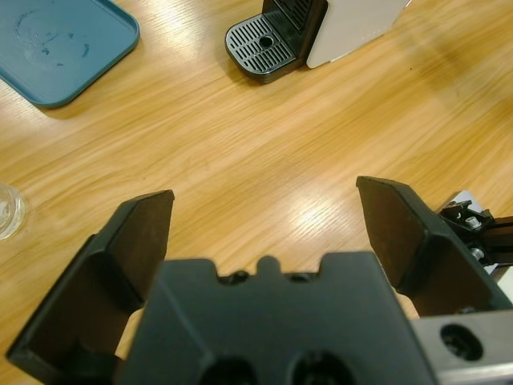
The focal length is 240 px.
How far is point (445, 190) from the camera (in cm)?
34.8
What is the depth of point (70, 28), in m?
0.303
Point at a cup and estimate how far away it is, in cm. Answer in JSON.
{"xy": [10, 210], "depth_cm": 25.3}
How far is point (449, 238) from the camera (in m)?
0.069
